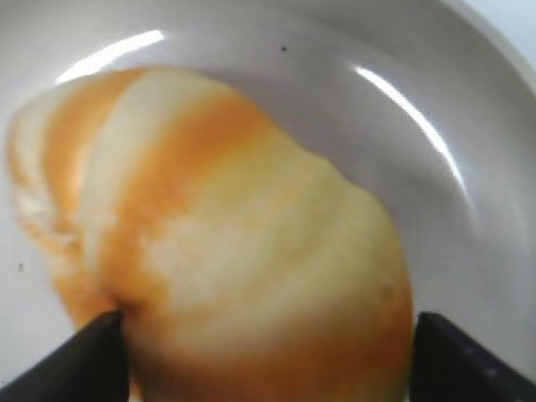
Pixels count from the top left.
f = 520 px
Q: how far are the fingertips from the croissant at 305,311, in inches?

1.0

